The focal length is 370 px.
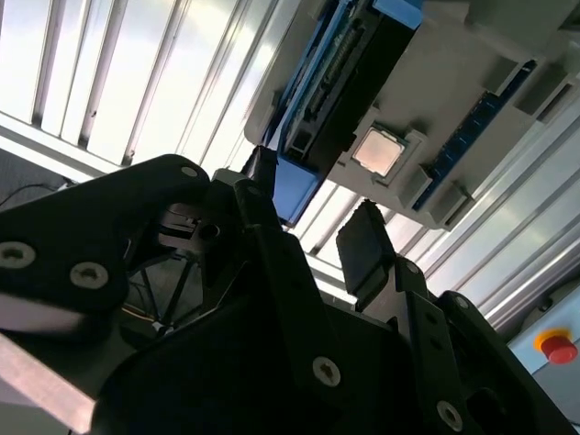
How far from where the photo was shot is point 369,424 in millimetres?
67

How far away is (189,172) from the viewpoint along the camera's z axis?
0.10 metres

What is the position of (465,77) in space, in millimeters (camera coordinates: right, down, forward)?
(134, -107, 275)

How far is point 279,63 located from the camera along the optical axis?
27.4 centimetres

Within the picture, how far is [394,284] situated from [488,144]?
251 mm

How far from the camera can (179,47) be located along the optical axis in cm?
27.8

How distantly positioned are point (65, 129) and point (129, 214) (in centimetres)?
29.4

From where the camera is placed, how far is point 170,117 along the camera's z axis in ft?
1.01

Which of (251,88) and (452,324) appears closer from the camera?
(452,324)

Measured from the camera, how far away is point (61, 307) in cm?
5.7

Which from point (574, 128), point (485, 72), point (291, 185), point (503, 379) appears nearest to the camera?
point (503, 379)

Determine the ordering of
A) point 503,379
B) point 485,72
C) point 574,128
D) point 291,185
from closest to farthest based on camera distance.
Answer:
point 503,379
point 291,185
point 485,72
point 574,128

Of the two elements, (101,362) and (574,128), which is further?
(574,128)

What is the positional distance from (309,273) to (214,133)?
0.833 ft

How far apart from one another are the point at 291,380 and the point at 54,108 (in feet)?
1.11

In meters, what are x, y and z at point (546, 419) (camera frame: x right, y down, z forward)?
(0.058, 0.046, 0.083)

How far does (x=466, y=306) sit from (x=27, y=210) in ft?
0.39

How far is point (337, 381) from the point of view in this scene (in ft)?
0.21

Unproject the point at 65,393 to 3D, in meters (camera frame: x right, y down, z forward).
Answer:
(-0.036, 0.028, 0.058)

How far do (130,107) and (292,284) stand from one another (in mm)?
283

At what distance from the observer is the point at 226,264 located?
10.6 cm

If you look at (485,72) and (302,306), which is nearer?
(302,306)

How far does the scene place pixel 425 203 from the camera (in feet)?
1.00
